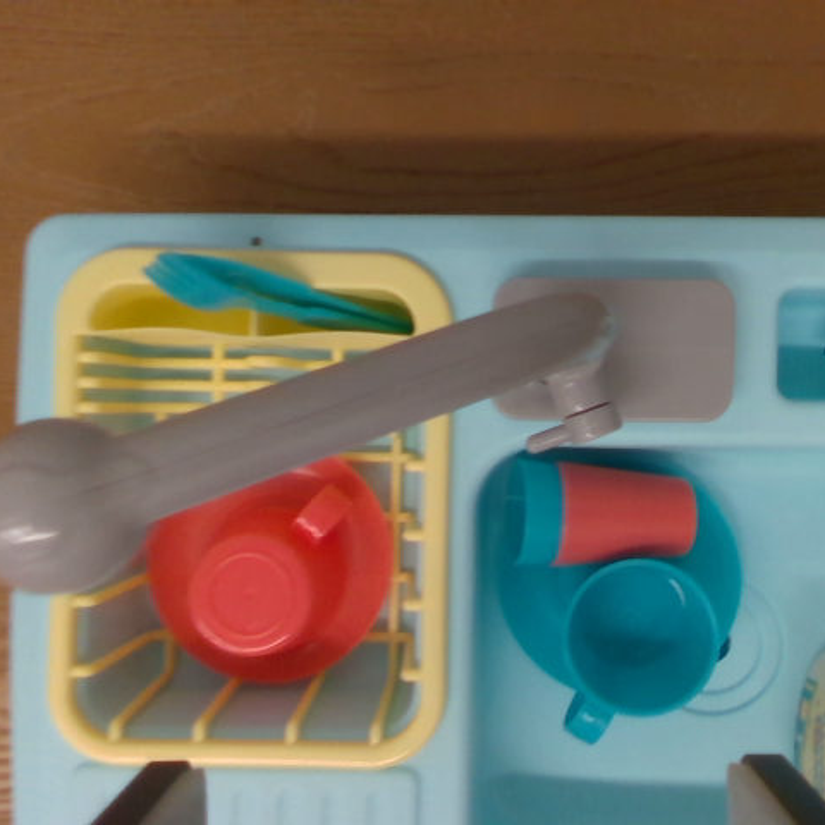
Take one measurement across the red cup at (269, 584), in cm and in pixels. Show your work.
Physical span ≈ 9.3 cm
Edges: (166, 623), (390, 540)
Apparent span = √((390 − 166)² + (623 − 540)²) = 239 px
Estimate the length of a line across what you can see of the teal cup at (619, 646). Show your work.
Physical span ≈ 5.8 cm
Edges: (568, 666), (714, 609)
Apparent span = √((714 − 568)² + (666 − 609)²) = 157 px
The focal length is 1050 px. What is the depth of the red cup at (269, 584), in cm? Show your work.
Distance from the camera = focal length × physical span / apparent span = 1050 × 9.3 / 239 = 40.9 cm
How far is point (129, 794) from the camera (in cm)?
13.0
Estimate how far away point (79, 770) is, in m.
0.372
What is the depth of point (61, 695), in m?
0.370
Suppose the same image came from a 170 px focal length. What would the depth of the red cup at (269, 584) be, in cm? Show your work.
Distance from the camera = focal length × physical span / apparent span = 170 × 9.3 / 239 = 6.6 cm
